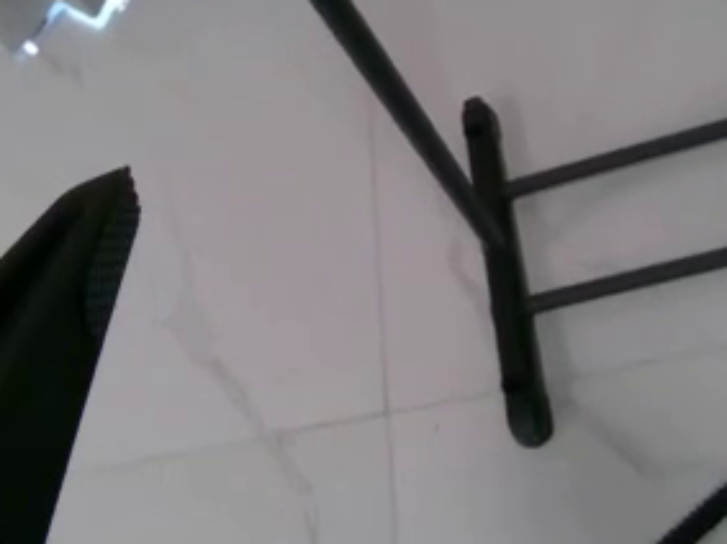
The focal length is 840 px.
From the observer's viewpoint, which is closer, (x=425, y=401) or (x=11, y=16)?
(x=425, y=401)

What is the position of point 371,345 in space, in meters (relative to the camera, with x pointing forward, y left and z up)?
(0.924, -0.008, -0.078)

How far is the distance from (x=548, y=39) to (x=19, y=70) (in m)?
0.911

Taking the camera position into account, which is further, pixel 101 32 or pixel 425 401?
pixel 101 32

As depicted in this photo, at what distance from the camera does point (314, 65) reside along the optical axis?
3.755ft

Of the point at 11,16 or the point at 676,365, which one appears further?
the point at 11,16

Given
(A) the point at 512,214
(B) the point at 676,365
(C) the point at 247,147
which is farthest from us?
(C) the point at 247,147

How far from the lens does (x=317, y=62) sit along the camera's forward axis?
3.755ft

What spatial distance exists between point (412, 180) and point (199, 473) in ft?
1.347

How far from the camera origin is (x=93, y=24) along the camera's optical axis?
1.385 meters

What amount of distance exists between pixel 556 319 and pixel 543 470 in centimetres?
15.1

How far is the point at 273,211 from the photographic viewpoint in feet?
3.482

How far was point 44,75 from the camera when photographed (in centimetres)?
138.1

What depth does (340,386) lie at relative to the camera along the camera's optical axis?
3.013 feet

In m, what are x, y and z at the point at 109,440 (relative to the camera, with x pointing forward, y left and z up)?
(1.012, 0.300, -0.197)

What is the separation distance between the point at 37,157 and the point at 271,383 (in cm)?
60.8

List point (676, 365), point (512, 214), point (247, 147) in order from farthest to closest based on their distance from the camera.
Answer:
1. point (247, 147)
2. point (512, 214)
3. point (676, 365)

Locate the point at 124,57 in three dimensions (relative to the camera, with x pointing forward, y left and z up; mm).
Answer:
(1315, 378, 341)

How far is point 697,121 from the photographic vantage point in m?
0.874

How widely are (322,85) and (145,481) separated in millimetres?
545

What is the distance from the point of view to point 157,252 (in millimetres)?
1110

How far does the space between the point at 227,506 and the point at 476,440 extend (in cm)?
28.0

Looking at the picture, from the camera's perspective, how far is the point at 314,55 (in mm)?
1152
